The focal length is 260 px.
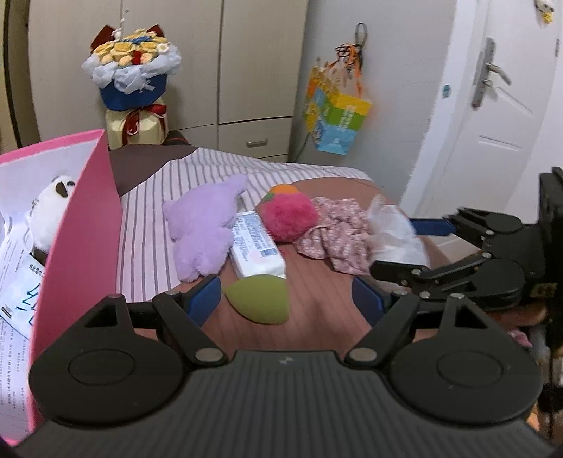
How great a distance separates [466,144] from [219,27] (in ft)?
2.893

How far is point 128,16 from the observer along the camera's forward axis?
0.525 metres

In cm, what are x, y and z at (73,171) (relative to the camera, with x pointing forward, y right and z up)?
(22.0, -23.5, 5.1)

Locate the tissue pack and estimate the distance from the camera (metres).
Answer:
(254, 242), 0.246 metres

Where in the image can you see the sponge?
[258,299]

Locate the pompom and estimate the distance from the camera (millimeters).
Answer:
(290, 218), 246 millimeters

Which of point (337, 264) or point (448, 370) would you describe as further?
point (337, 264)

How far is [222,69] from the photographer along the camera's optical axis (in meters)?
0.812

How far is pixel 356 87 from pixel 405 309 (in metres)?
0.735

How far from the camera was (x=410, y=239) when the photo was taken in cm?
23.3

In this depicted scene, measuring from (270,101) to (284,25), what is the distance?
32.3 cm

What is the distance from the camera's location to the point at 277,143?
1.143 meters

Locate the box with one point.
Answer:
[84,225]

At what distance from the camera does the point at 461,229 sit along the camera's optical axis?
212 mm

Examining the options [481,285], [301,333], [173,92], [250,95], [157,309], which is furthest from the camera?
[250,95]

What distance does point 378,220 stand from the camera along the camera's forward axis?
245mm

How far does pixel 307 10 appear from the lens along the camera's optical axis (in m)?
0.844

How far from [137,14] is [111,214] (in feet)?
2.487

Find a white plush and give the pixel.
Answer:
[48,211]

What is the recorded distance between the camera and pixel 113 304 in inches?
3.12

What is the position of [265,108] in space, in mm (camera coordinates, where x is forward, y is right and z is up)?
(999, -77, 438)
